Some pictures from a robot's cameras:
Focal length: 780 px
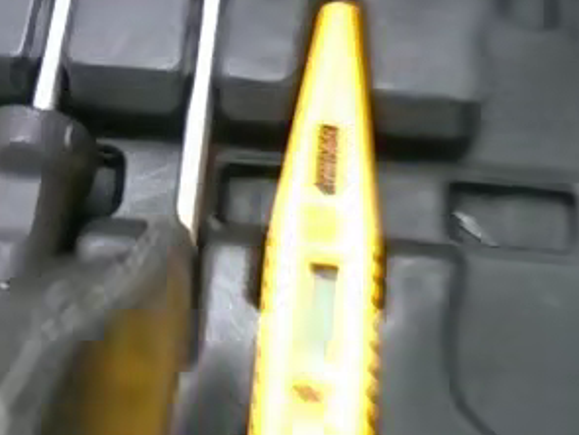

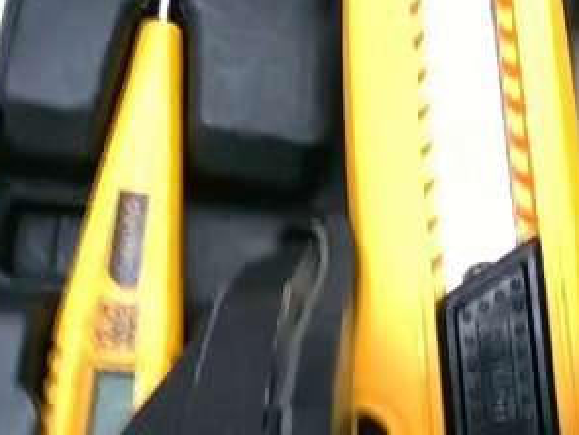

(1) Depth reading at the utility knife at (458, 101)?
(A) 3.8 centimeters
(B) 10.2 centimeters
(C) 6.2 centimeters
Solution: (B) 10.2 centimeters
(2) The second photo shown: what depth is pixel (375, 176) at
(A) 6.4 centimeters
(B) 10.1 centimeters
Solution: (B) 10.1 centimeters
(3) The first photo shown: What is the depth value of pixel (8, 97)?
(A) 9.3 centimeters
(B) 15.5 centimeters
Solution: (B) 15.5 centimeters
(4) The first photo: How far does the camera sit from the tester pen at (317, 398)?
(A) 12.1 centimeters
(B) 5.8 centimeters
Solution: (A) 12.1 centimeters
